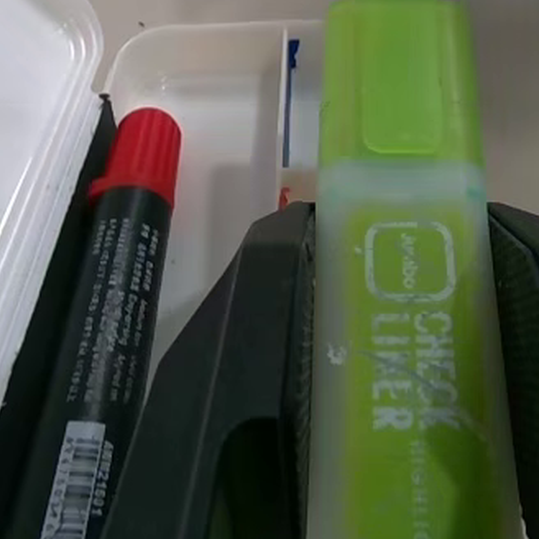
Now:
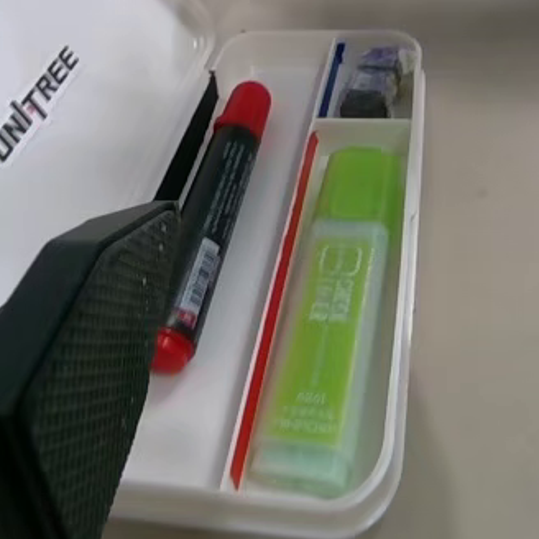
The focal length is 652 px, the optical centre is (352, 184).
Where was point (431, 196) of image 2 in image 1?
hidden
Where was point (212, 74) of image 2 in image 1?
[105, 99]
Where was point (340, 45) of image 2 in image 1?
[294, 43]
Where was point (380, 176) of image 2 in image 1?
hidden
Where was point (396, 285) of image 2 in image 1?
hidden
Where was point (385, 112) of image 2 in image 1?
hidden
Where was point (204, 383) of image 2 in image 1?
out of view
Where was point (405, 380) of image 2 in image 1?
out of view
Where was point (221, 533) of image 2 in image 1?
out of view
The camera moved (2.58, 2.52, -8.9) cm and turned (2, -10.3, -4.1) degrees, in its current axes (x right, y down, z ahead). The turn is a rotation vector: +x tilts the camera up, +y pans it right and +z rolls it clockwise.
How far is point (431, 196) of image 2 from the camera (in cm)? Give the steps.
In image 1: hidden, so can't triangulate
Depth by eye ≈ 23.5 cm
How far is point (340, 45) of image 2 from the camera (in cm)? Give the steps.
In image 1: (294, 43)
Lens distortion: small
With the camera's turn undone = (294, 43) rotated by (-2, 10.3, 4.1) degrees = (421, 67)
Shift in x = 421 − 340 = 81 px
Pixels from centre = 421 − 352 = 69 px
Depth = (focal length × move right − pixels from centre × move ahead) / shift = (652 × 2.58 − 69 × (-8.9)) / 81 = (1682.16 − (-614.1)) / 81 = 2296.26 / 81 = 28.3 cm
